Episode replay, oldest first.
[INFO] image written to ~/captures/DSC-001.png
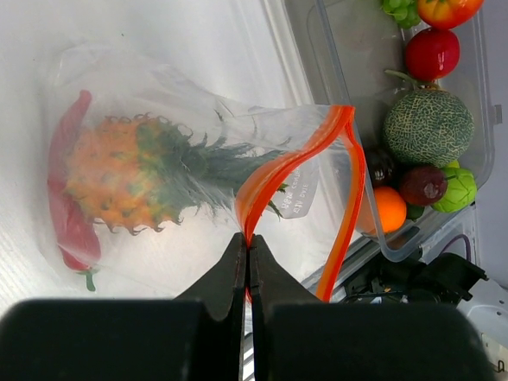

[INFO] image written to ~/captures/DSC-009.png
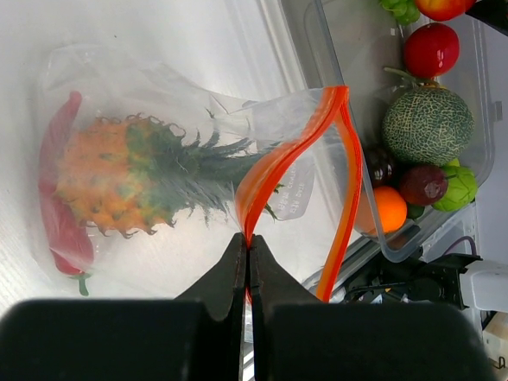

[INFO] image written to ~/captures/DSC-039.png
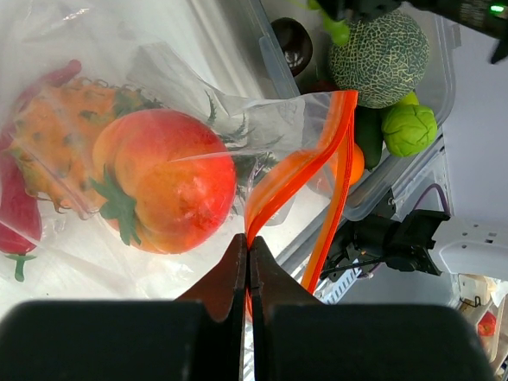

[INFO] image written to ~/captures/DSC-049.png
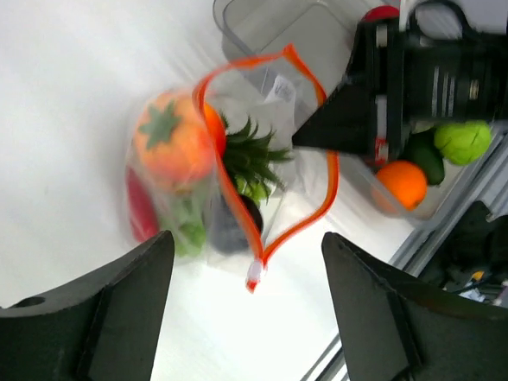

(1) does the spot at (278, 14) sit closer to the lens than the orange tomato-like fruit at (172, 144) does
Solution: no
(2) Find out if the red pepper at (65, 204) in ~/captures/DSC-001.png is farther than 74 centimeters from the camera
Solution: no
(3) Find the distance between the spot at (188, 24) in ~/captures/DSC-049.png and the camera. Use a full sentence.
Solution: Seen from the camera, the spot at (188, 24) in ~/captures/DSC-049.png lies at a depth of 50.1 centimeters.
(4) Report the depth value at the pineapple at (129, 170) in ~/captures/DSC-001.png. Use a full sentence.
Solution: The pineapple at (129, 170) in ~/captures/DSC-001.png sits 33.0 centimeters from the camera.
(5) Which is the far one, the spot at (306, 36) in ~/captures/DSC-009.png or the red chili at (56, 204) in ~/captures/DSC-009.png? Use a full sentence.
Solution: Checking the spot at (306, 36) in ~/captures/DSC-009.png against the red chili at (56, 204) in ~/captures/DSC-009.png, the farther from the camera turns out to be the spot at (306, 36) in ~/captures/DSC-009.png.
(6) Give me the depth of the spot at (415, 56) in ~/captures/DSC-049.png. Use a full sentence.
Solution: The estimated depth of the spot at (415, 56) in ~/captures/DSC-049.png from the camera is 22.6 centimeters.
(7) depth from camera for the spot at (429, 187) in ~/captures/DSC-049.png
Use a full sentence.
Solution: The camera sees the spot at (429, 187) in ~/captures/DSC-049.png at a depth of 50.6 centimeters.
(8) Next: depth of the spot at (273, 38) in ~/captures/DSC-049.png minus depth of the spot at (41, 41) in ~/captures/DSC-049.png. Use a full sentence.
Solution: The extra depth of the spot at (273, 38) in ~/captures/DSC-049.png over the spot at (41, 41) in ~/captures/DSC-049.png is 9.9 centimeters.
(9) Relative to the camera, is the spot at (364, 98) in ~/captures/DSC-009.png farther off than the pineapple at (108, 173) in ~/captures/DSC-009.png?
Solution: yes
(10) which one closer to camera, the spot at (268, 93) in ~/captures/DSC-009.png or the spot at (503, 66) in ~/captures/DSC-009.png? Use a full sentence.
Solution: The nearer to the camera, of the spot at (268, 93) in ~/captures/DSC-009.png and the spot at (503, 66) in ~/captures/DSC-009.png, is the spot at (268, 93) in ~/captures/DSC-009.png.
